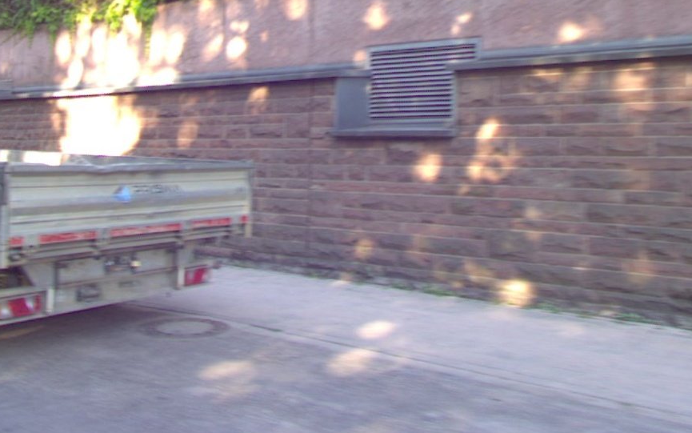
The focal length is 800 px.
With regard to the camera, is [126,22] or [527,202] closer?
[527,202]

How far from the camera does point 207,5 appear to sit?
11087 mm

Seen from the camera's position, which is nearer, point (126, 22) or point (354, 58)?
point (354, 58)

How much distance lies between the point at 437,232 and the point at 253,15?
4.15m

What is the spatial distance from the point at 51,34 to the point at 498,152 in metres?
8.58

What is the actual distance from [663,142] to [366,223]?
3194 millimetres

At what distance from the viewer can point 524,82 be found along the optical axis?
313 inches

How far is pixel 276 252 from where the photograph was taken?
9.78m

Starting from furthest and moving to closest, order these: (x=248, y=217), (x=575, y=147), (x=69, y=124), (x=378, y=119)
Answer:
1. (x=69, y=124)
2. (x=378, y=119)
3. (x=575, y=147)
4. (x=248, y=217)

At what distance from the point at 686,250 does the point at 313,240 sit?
396 centimetres

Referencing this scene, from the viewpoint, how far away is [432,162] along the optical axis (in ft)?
27.9

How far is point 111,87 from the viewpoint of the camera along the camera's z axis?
11.3 meters

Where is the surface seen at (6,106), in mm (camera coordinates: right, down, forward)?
(-5751, -1782, 12969)

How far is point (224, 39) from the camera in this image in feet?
35.9

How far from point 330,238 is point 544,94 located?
2.91 m

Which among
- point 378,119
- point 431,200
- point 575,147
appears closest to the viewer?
point 575,147

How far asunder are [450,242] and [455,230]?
0.43 ft

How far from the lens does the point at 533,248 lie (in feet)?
26.0

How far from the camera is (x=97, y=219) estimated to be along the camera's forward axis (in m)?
5.56

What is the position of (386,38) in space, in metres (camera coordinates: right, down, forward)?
(0.49, -2.07, 9.48)

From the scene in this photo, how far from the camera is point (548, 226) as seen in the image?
7.84m

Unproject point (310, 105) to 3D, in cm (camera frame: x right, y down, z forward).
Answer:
(-44, -129, 945)

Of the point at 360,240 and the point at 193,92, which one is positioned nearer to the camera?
the point at 360,240
